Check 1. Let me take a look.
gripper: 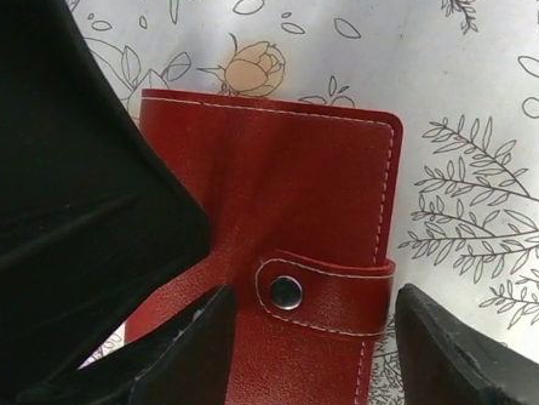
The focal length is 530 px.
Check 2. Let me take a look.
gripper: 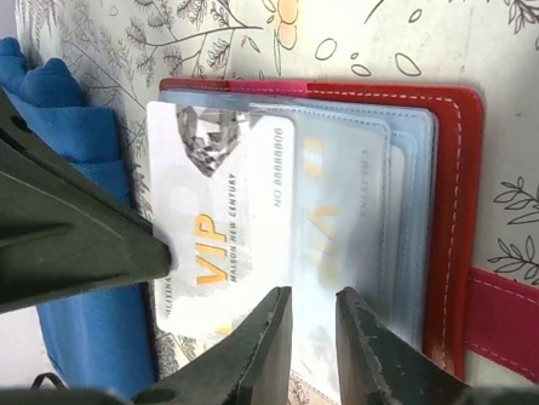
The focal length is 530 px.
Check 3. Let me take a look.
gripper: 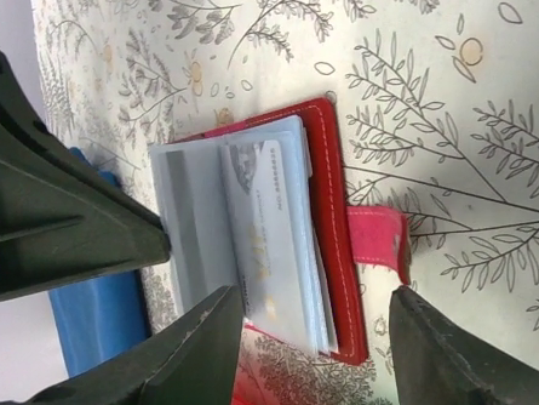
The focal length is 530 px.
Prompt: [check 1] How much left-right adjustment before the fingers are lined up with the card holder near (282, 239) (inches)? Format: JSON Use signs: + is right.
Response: {"right_in": -0.3}

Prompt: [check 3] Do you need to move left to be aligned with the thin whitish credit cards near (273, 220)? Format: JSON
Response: {"value": true}

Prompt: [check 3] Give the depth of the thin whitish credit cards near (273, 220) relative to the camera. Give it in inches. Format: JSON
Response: {"value_in": 8.8}

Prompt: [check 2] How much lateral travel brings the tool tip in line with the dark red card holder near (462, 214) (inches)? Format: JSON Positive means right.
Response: {"right_in": 1.3}

